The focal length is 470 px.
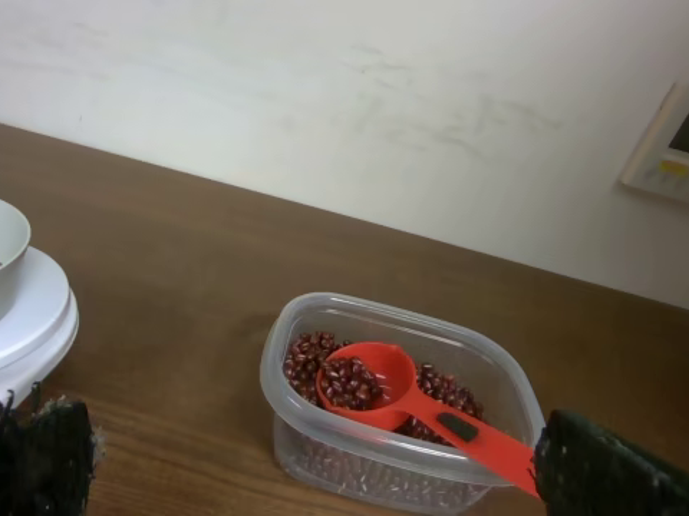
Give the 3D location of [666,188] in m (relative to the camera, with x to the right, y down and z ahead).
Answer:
(0.400, -0.087, 0.594)

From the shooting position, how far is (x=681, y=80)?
0.546m

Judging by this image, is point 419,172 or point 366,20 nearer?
point 366,20

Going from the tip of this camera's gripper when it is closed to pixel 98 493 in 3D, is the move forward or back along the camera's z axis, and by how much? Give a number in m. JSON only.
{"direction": "forward", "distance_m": 0.139}

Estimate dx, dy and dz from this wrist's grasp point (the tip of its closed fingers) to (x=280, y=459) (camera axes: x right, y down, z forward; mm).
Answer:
(-33, 84, 178)

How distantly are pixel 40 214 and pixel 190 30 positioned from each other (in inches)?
10.67

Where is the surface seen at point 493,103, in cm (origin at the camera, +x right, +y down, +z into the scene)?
(17.7, -18.4, 56.3)

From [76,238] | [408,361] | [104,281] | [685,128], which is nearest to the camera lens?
[408,361]

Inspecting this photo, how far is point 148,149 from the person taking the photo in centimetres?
60.3

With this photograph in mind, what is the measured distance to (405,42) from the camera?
53.5 cm

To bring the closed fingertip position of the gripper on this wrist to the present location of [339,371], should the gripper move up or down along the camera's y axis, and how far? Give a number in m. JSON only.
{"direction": "down", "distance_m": 0.035}

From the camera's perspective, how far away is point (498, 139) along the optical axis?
58.2cm

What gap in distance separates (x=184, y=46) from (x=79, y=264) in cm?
30.3

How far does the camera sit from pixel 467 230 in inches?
25.12

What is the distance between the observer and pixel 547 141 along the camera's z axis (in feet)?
1.904

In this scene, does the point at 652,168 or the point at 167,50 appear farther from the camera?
the point at 652,168

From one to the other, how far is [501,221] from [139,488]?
0.530 metres

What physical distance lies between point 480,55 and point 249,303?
38.6 centimetres

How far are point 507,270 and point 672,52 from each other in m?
0.303

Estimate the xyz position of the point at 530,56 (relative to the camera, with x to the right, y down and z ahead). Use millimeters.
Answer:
(212, -230, 538)

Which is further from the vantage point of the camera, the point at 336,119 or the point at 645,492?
the point at 336,119

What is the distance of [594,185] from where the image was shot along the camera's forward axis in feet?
1.982

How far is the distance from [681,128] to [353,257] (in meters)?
0.414

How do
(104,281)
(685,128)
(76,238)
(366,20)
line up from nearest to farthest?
(104,281) → (76,238) → (366,20) → (685,128)

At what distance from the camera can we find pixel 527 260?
655mm

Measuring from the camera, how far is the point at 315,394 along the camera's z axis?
26.6 centimetres

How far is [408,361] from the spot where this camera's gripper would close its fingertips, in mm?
198
